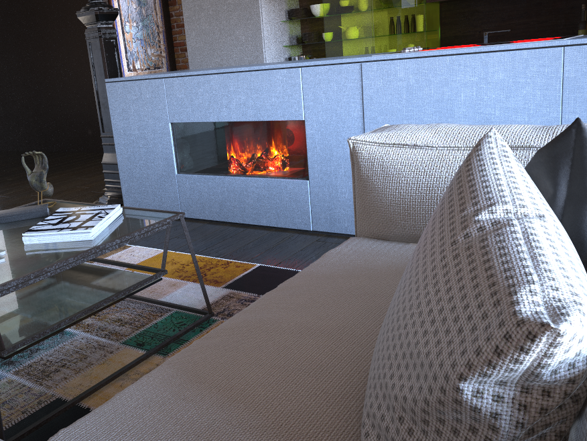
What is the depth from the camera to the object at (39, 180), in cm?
229.1
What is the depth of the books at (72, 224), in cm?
194.8
